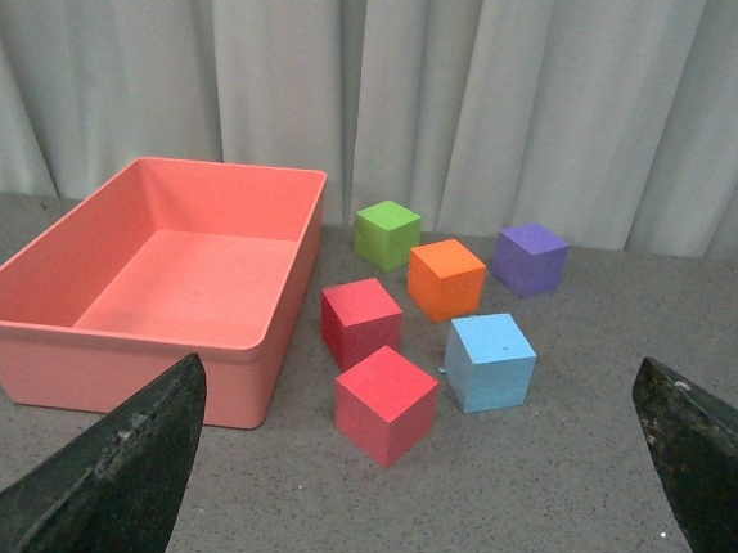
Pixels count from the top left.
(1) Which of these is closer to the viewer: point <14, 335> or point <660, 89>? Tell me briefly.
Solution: Point <14, 335> is nearer the lens.
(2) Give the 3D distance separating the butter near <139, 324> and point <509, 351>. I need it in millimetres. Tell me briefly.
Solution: I'd need a view that shows the butter, and this one doesn't.
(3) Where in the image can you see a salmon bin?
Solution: <152, 279>
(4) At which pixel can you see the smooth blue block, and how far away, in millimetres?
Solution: <491, 362>, 426 mm
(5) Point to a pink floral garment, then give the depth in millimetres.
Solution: The camera can't see the pink floral garment from here.
